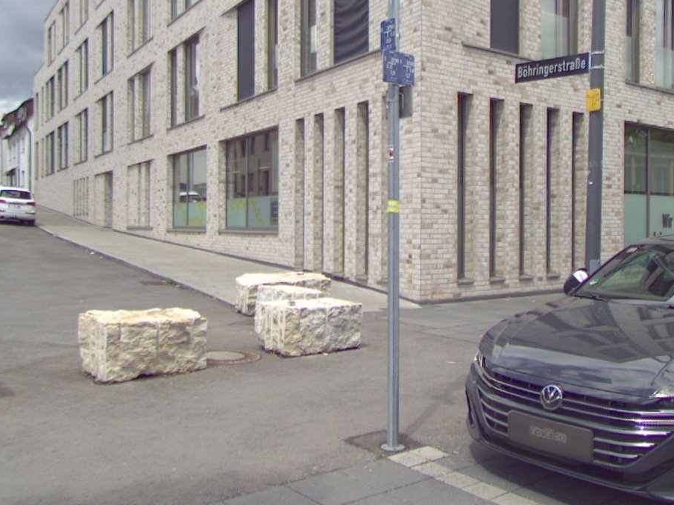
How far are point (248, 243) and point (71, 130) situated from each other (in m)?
25.0

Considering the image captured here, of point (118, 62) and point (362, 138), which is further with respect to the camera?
point (118, 62)

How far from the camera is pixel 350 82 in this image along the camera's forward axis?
47.0 feet

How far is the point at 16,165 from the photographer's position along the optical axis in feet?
208

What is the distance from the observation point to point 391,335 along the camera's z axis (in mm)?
8622

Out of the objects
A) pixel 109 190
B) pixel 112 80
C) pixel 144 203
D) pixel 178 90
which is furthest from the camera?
pixel 109 190

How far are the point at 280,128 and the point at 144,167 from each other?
479 inches

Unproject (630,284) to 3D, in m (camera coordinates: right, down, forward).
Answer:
(2.37, 0.24, 6.03)

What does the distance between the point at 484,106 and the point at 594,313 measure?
9342mm

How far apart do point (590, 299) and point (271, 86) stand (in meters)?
13.6

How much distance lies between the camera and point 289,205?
1679 centimetres

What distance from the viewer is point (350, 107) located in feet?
47.2

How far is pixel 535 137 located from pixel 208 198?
10.4 m

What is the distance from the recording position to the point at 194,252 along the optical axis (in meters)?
18.9

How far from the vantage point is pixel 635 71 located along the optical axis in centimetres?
1687

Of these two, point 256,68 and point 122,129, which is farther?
point 122,129

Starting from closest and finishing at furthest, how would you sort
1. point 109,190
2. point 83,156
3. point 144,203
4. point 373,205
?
point 373,205 < point 144,203 < point 109,190 < point 83,156

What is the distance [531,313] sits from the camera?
478 cm

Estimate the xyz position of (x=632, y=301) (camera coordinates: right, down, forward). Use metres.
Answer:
(1.87, 0.30, 4.72)

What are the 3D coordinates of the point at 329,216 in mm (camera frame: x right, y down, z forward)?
(-167, -718, 15199)

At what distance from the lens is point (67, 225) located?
29919 mm

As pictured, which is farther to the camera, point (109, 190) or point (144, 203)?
point (109, 190)

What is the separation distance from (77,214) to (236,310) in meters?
29.9
